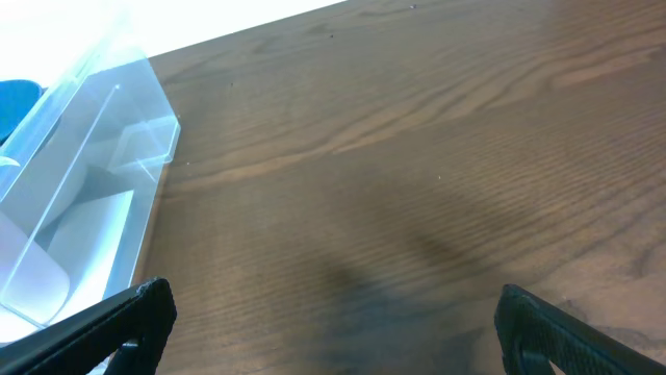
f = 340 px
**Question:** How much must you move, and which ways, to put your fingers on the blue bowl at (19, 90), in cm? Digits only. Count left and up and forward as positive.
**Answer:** (29.5, 2.2, 25.1)

